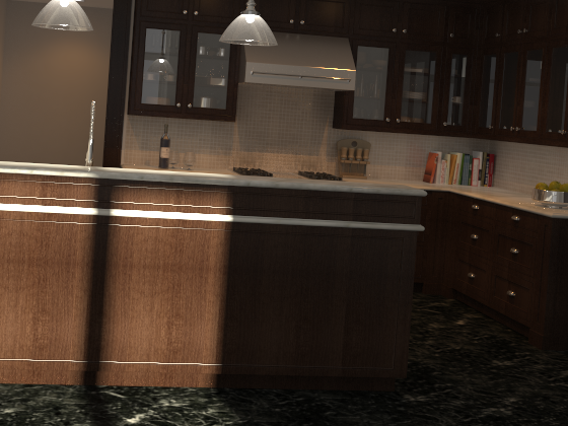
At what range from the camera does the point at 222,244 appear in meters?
4.58

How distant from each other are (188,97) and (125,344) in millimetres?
3317

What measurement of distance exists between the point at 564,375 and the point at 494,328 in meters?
1.14

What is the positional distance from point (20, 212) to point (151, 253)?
0.68m

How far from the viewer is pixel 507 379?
538 cm

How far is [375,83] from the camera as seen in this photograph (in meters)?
7.78

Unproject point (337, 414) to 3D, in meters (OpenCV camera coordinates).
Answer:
(0.25, 0.97, 4.50)

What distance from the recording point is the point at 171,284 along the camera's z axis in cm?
455

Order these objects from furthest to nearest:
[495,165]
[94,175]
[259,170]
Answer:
1. [495,165]
2. [259,170]
3. [94,175]

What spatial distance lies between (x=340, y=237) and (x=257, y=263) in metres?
0.46

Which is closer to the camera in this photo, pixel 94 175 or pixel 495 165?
pixel 94 175

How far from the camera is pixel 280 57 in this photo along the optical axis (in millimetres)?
7322

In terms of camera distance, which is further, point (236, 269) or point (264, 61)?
point (264, 61)

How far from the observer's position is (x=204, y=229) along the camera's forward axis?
4540mm

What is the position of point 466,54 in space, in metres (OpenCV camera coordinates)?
(1.60, -1.40, 7.92)

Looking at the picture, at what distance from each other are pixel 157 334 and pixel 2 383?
81cm

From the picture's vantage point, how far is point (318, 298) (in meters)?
4.73

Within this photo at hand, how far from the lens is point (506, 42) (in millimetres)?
7447

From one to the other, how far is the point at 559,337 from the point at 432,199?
186cm

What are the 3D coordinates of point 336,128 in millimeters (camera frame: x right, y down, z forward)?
(459, -750, 7920)

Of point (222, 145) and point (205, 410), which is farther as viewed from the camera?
point (222, 145)

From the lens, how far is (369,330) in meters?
4.81

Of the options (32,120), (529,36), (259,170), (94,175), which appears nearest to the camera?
(94,175)
